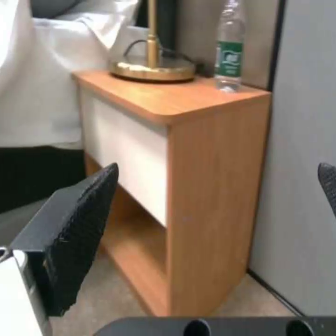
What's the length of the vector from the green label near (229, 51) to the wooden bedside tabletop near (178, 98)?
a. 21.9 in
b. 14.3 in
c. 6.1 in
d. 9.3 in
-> c. 6.1 in
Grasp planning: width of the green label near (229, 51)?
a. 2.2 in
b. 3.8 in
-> a. 2.2 in
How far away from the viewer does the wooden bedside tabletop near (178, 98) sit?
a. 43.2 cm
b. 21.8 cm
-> a. 43.2 cm
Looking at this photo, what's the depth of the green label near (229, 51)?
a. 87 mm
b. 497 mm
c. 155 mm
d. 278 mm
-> b. 497 mm
